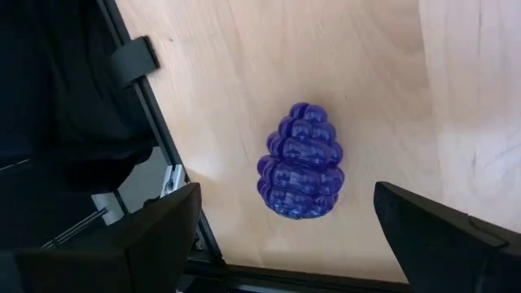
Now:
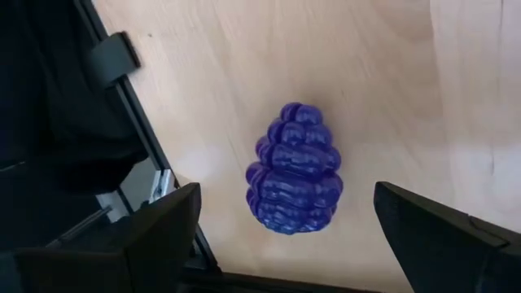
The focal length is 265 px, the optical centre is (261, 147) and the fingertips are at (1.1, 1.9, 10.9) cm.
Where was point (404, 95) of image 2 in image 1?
[399, 97]
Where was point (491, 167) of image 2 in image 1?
[473, 161]
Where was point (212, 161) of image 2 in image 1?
[222, 157]
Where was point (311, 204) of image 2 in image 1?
[316, 192]
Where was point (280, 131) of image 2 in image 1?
[290, 127]
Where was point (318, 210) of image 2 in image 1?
[322, 197]
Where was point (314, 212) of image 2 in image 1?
[319, 199]
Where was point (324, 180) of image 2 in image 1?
[329, 171]
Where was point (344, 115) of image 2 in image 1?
[346, 115]
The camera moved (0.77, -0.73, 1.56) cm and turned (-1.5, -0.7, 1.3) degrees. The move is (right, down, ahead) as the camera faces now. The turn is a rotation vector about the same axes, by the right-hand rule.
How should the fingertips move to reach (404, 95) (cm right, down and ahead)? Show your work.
Same point in image 1: (399, 97)
Lens distortion: small
Without the rotation = (399, 97) rotated by (1.5, 0.7, -1.3) degrees = (403, 86)
Parallax in y = 86 - 95 = -9 px, too small to triangulate
Depth ~ 11.7 cm
Right of the camera = (x - centre x) * depth / focal length = (404 - 261) * 11.7 / 265 = 6.3 cm
Down from the camera = (y - centre y) * depth / focal length = (95 - 147) * 11.7 / 265 = -2.3 cm
Offset = (right, down, depth) - fingertips = (6.3, -2.3, 11.7) - (1.1, 1.9, 10.9) = (5.2, -4.2, 0.8) cm
Between the fingers? no
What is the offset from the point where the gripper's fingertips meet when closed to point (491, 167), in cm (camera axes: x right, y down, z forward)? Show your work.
Same point in image 1: (473, 161)
Lens distortion: small
Without the rotation = (473, 161) rotated by (1.5, 0.7, -1.3) degrees = (478, 149)
Parallax in y = 149 - 167 = -18 px
Pixels from centre = 149 - 147 = 2 px
Depth = (focal length * move down - pixels from centre * move ahead) / parallax = (265 * (-0.73) - 2 * 1.56) / (-18) = (-193.45 - 3.12) / (-18) = -196.57 / (-18) = 10.9 cm
Right of the camera = (x - centre x) * depth / focal length = (491 - 261) * 10.9 / 265 = 9.5 cm
Down from the camera = (y - centre y) * depth / focal length = (167 - 147) * 10.9 / 265 = 0.8 cm
Offset = (right, down, depth) - fingertips = (9.5, 0.8, 10.9) - (1.1, 1.9, 10.9) = (8.4, -1.1, 0.0) cm
Between the fingers? no
